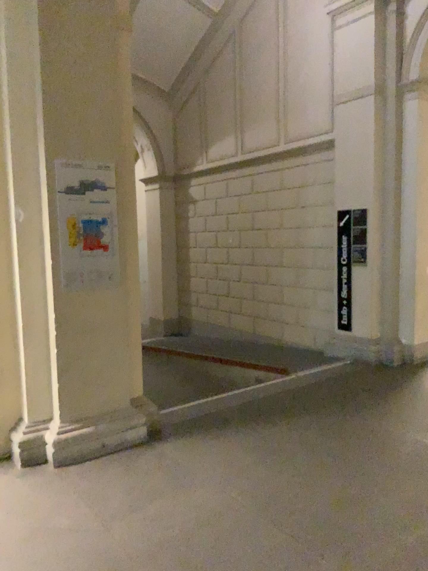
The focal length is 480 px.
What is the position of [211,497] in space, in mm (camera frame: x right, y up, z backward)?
(-18, -1262, -2844)

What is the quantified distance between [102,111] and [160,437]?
244 cm

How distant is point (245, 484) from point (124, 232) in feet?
6.28

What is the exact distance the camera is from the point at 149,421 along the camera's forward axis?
3.67 meters

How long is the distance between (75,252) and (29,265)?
0.33 metres

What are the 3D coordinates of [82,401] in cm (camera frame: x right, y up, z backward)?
(-95, -84, -345)

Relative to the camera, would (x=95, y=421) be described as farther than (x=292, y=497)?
Yes

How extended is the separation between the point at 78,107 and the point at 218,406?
2.65 metres

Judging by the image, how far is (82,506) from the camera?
2.78 metres

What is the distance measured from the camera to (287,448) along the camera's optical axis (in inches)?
136

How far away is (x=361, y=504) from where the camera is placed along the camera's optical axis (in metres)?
2.74

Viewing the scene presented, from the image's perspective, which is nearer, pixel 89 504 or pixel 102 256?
pixel 89 504

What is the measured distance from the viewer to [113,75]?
3428mm

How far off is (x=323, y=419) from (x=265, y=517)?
1.47 m

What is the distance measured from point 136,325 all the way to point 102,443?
88 cm

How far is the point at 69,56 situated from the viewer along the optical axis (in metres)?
3.22

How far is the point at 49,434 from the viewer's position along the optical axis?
3309mm

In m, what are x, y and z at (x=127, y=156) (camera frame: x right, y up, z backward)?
(-0.65, 0.94, -3.53)

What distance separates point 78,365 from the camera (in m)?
3.41

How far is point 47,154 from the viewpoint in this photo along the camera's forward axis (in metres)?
3.18
